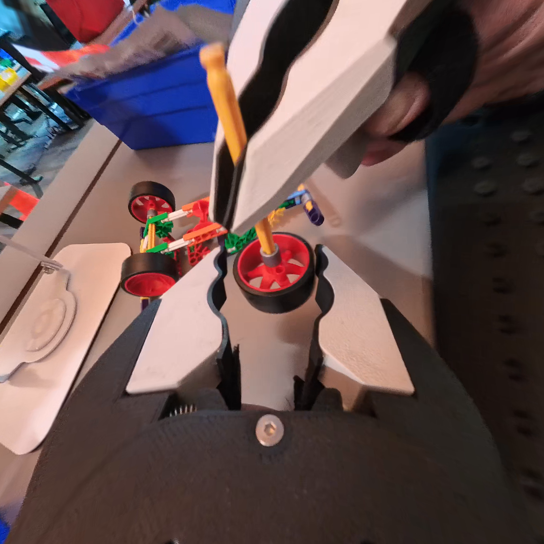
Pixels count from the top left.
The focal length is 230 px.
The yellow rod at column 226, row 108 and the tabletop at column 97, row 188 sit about 45.4 cm from each other.
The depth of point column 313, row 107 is 6.3 cm.
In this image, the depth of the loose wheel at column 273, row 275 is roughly 11.2 cm.
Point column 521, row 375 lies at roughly 10.8 cm from the camera.
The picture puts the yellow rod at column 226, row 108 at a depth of 6.4 cm.
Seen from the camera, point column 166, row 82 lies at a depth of 25.4 cm.
